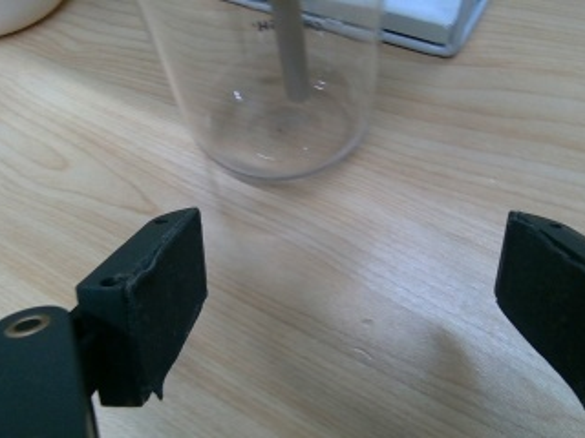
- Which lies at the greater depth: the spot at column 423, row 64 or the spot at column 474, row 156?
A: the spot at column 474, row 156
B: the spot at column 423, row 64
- B
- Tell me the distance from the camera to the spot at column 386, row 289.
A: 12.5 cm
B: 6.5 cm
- A
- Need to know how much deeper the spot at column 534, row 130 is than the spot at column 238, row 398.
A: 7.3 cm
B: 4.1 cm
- B
